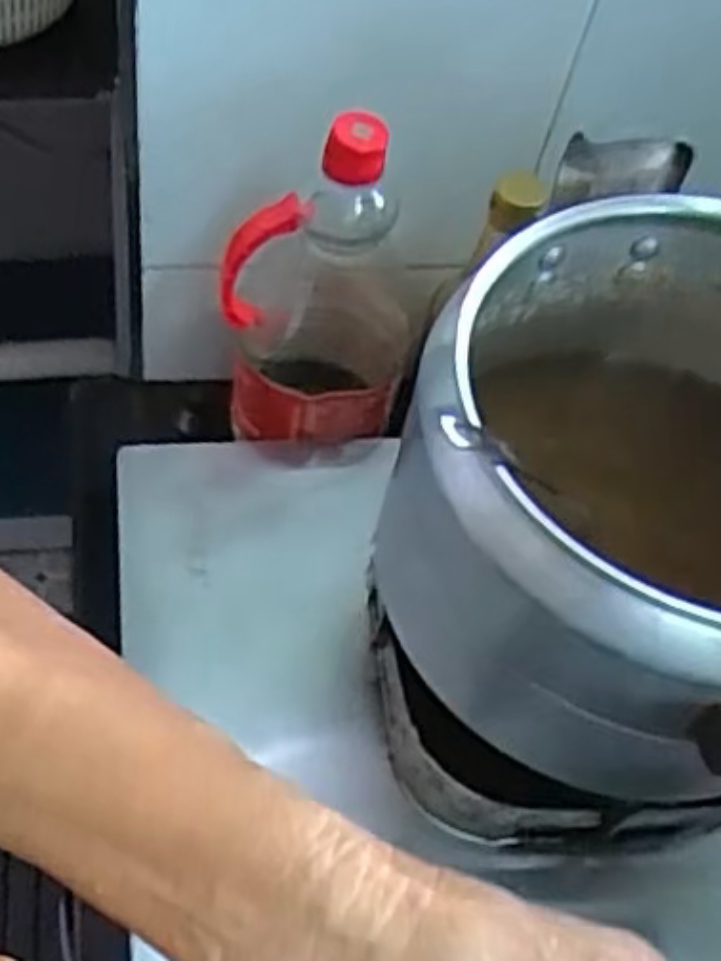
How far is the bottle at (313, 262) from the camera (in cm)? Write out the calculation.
Opposite edges: (340, 111), (374, 437)
Actual size ≈ 20.5 cm
Apparent size = √((374 - 340)² + (437 - 111)²) = 328 px
Focal length ≈ 1130 px
Depth = focal length × actual size / apparent size = 1130 × 20.5 / 328 = 70.6 cm
